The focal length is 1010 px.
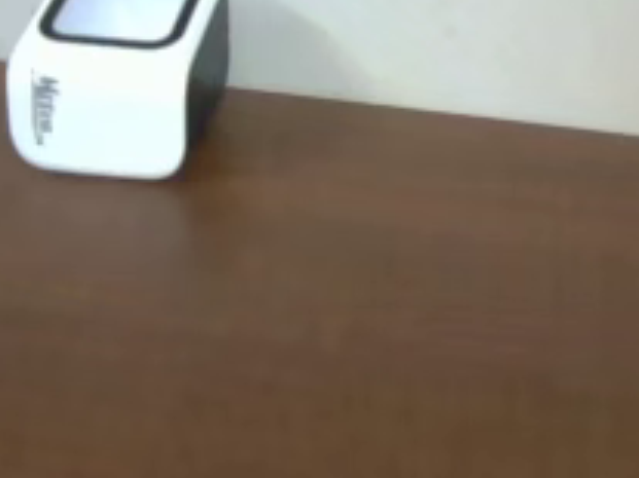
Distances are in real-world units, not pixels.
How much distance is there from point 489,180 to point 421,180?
0.038 metres

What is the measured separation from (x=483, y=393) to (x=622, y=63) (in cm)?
28.3

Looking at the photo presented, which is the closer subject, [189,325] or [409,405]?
[409,405]

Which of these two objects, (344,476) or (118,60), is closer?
(344,476)

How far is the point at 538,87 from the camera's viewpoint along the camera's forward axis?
60.7cm

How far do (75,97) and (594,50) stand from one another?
0.291m

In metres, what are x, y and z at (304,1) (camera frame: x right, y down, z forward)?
(-0.007, -0.144, 0.622)

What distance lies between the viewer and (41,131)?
0.541 meters

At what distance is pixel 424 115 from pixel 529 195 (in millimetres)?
116

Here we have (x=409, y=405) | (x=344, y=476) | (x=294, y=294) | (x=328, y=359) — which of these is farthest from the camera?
(x=294, y=294)

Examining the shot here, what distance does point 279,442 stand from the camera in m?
0.367

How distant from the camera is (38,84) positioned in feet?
1.743

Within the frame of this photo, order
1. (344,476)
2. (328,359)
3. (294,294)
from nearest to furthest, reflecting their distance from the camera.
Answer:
(344,476), (328,359), (294,294)

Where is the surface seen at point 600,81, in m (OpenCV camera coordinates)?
(0.172, -0.096, 0.593)

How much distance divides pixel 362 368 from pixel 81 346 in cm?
11.1

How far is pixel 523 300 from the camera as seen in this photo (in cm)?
44.5

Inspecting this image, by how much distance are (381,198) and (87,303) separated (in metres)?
0.159

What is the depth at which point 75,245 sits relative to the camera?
0.490 m

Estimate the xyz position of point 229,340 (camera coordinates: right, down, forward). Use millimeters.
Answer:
(-34, 41, 422)

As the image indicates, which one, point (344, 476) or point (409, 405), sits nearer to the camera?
point (344, 476)

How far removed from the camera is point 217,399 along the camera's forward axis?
39.0 cm

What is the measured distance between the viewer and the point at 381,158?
571 mm

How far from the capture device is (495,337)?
42.0cm
